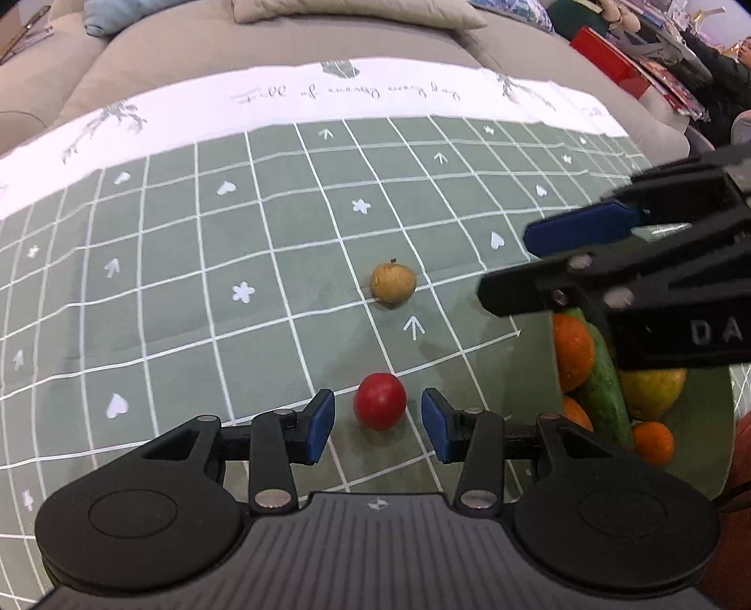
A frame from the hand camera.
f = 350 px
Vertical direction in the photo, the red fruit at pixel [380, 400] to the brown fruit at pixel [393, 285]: up.
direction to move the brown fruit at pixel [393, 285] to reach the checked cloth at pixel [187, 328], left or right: left
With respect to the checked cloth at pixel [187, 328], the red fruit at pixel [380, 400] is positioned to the right in the frame.
